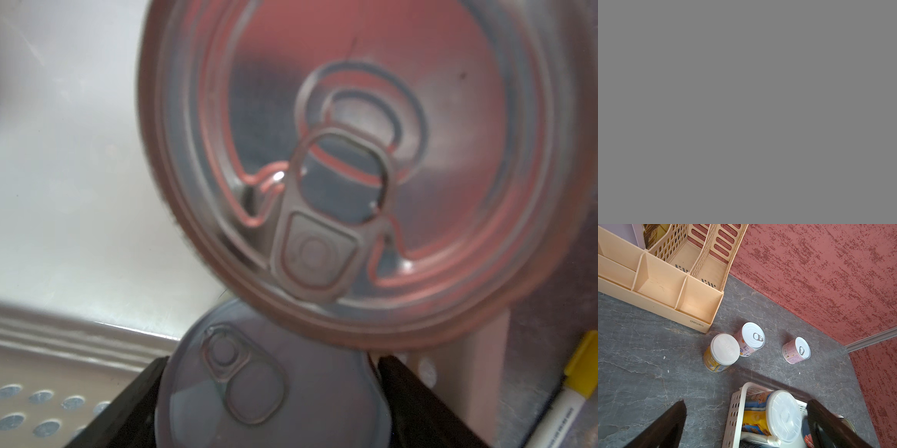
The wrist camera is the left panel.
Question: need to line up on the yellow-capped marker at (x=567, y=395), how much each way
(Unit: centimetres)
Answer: 18.0 centimeters to the right and 7.0 centimeters down

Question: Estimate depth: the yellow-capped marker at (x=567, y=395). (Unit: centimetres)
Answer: About 15.9 centimeters

